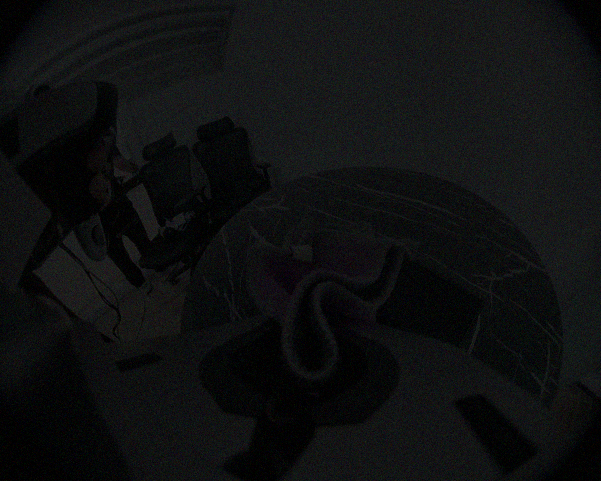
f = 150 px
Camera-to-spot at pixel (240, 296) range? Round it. 21 centimeters.
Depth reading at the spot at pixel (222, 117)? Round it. 114 centimeters.
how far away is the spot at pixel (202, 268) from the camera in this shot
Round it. 27 centimeters.
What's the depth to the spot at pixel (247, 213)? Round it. 39 centimeters.
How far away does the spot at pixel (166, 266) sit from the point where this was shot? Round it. 79 centimeters.
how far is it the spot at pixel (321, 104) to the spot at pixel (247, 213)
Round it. 66 centimeters.
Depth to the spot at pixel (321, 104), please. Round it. 58 centimeters.
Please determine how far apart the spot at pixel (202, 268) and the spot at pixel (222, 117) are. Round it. 162 centimeters.
